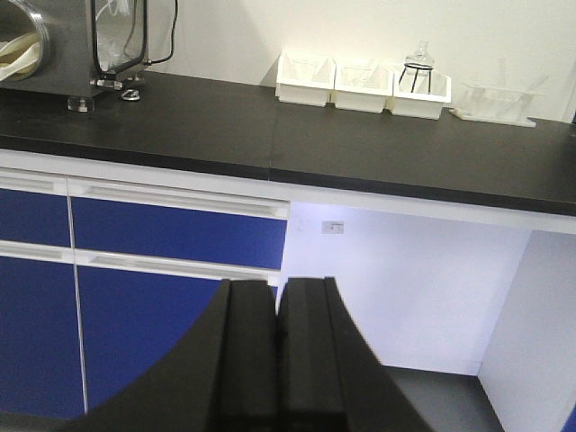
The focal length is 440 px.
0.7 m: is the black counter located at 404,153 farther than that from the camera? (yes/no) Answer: yes
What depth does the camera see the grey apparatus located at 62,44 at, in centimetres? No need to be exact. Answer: It's about 84 cm away.
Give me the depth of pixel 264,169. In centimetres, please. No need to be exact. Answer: 74 cm from the camera.
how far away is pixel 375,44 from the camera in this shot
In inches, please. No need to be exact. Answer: About 53 in from the camera.
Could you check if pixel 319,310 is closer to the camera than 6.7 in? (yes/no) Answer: yes
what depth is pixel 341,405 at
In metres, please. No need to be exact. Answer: Pixel 341,405 sits about 0.07 m away.
